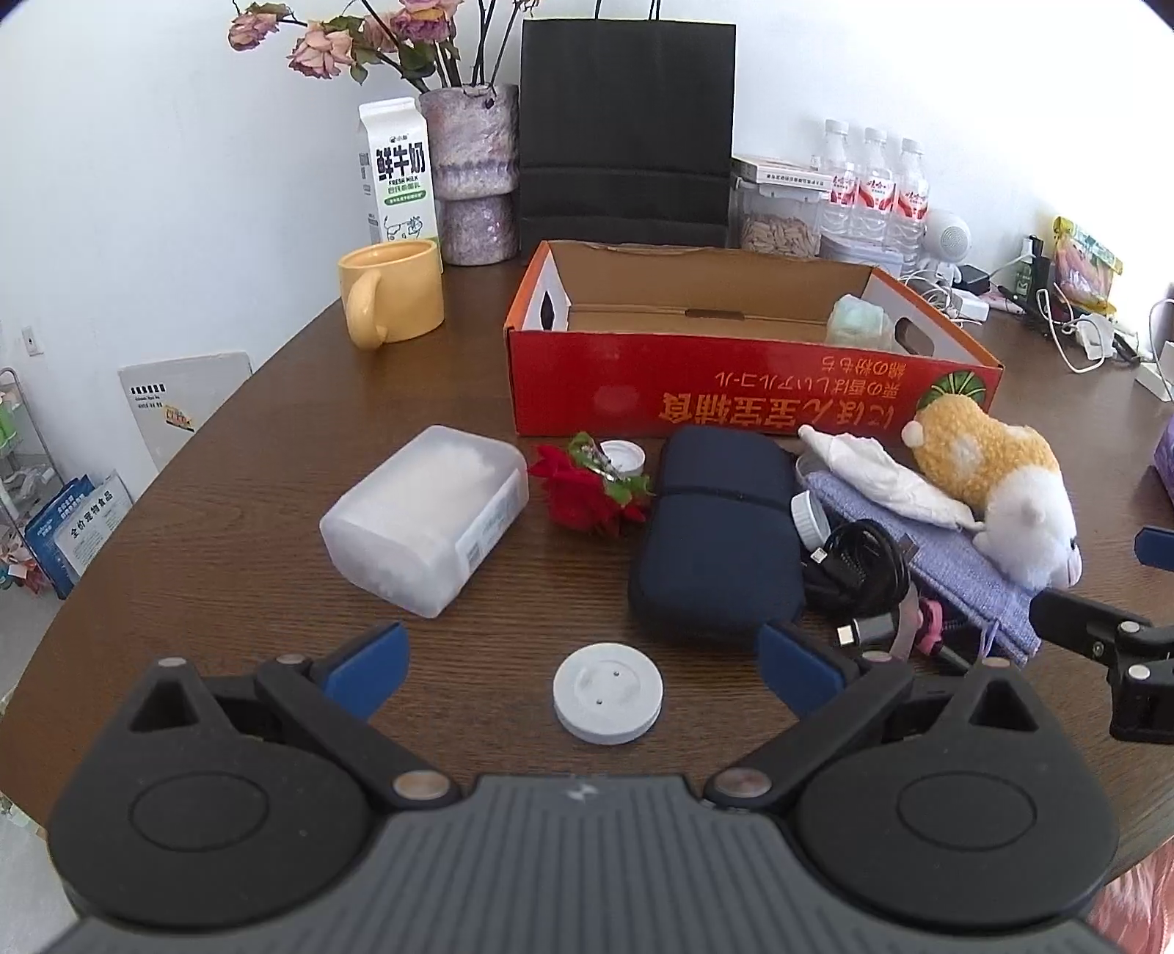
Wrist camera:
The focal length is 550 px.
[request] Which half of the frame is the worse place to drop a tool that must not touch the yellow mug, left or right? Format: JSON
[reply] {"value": "left"}
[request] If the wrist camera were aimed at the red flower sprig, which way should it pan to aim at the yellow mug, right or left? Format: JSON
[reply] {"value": "left"}
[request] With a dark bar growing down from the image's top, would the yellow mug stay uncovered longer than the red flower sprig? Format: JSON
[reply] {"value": "no"}
